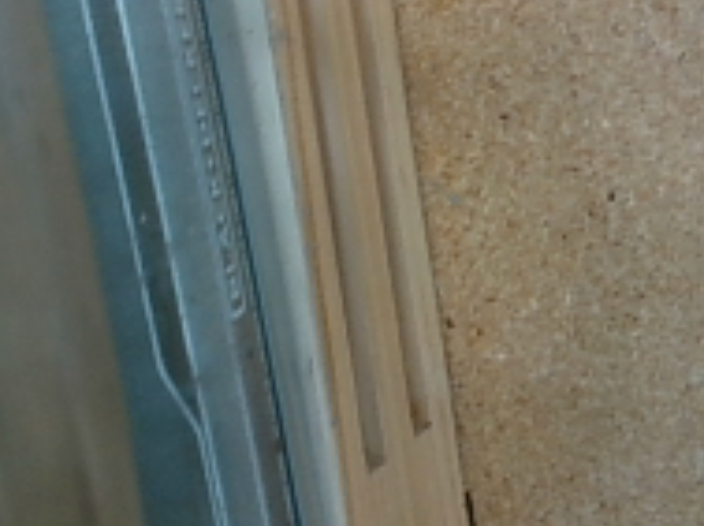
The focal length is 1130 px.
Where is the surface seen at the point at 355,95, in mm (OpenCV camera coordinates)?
(1, -40, 272)

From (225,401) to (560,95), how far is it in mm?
112

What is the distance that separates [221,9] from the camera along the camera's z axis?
0.235m

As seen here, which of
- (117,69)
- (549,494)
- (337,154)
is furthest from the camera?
(549,494)

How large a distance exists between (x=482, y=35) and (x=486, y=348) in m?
0.082

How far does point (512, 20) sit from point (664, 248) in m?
0.068

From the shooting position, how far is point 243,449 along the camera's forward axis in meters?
0.238

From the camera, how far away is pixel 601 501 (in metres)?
0.294

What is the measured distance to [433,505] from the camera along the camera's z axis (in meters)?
0.293

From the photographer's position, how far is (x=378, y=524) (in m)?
0.268

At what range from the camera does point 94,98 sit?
0.219 metres

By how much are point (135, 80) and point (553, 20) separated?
108 mm

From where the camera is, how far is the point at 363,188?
27.2cm

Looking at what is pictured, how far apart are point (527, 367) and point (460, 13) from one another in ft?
0.307

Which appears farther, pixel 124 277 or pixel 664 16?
pixel 664 16

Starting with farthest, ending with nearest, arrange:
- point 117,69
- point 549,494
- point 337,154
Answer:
point 549,494 > point 337,154 > point 117,69

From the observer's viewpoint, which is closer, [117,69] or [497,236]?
[117,69]

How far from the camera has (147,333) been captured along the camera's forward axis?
22.6 centimetres

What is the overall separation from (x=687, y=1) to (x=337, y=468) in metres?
0.134

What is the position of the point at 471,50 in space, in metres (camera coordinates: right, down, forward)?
(0.030, -0.054, 0.287)

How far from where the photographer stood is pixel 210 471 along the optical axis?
23.3 cm

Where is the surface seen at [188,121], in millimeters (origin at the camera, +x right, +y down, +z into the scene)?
(-32, -28, 230)

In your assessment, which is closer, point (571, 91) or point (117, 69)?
point (117, 69)
